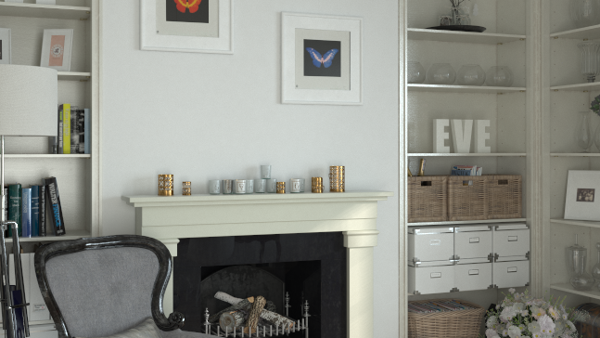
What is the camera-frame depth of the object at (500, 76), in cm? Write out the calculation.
Opposite edges: (485, 76), (513, 76)
Real span parallel to the image plane ≈ 17.2 cm
Apparent span = 513 - 485 = 28 px
Focal length ≈ 820 px
Depth = focal length · real span / apparent span = 820 · 17.2 / 28 = 503.7 cm
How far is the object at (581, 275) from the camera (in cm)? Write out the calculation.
Opposite edges: (582, 257), (582, 290)
Real span parallel to the image plane ≈ 19.7 cm
Apparent span = 290 - 257 = 33 px
Depth = focal length · real span / apparent span = 820 · 19.7 / 33 = 489.5 cm
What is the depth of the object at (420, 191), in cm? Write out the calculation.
Opposite edges: (408, 167), (408, 222)
Real span parallel to the image plane ≈ 32.9 cm
Apparent span = 222 - 167 = 55 px
Depth = focal length · real span / apparent span = 820 · 32.9 / 55 = 490.5 cm
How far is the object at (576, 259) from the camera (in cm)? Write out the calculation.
Opposite edges: (576, 234), (576, 278)
Real span parallel to the image plane ≈ 27.0 cm
Apparent span = 278 - 234 = 44 px
Depth = focal length · real span / apparent span = 820 · 27.0 / 44 = 503.2 cm
